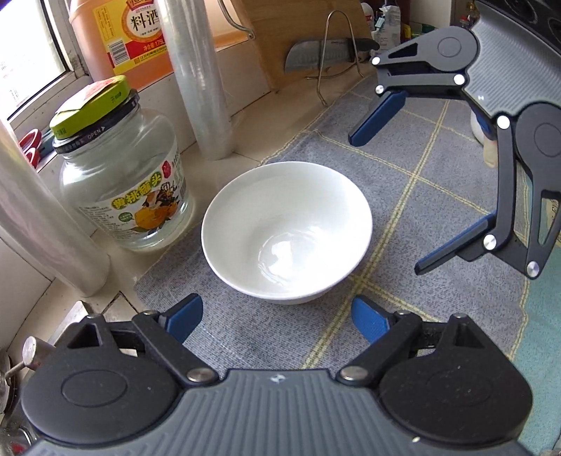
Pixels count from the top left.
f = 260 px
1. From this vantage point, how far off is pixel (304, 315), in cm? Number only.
18.0
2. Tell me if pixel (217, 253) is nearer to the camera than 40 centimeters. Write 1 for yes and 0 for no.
1
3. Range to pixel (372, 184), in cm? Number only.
25.1
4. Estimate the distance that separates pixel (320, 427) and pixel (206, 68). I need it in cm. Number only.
29.1
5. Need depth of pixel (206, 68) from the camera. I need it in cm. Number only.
22.4
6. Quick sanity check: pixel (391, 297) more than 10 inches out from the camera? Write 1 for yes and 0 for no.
0
